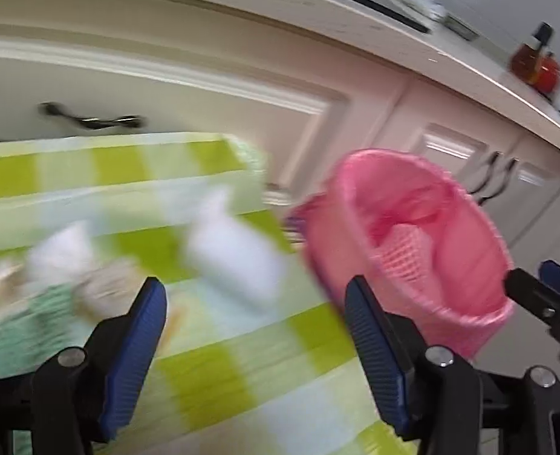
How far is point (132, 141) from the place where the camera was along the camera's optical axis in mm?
373

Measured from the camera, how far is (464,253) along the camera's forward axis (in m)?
0.44

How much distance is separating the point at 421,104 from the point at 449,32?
45.3 cm

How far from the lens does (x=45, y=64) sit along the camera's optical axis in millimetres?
322

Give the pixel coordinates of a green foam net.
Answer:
(28,327)

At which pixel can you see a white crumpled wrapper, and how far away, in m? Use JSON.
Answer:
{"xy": [237, 258], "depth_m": 0.284}

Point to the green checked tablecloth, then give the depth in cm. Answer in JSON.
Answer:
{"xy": [234, 406], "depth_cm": 23.7}

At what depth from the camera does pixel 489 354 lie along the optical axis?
87.5cm

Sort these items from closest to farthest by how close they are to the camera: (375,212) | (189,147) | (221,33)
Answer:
(221,33) < (189,147) < (375,212)

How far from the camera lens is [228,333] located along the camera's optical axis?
27.5 cm

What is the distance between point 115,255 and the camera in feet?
0.91

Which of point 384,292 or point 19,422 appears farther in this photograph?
point 384,292

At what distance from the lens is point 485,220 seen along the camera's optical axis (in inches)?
16.28

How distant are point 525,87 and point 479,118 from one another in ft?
1.40

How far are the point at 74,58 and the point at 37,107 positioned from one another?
3.29 inches

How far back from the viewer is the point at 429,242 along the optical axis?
18.16 inches

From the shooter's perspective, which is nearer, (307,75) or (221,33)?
(221,33)

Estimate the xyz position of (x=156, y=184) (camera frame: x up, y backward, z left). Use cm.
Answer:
(4.1, -34.6, 11.9)

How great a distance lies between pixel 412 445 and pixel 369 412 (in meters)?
0.05

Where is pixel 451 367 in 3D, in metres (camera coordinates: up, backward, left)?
(-0.034, -0.078, -0.041)
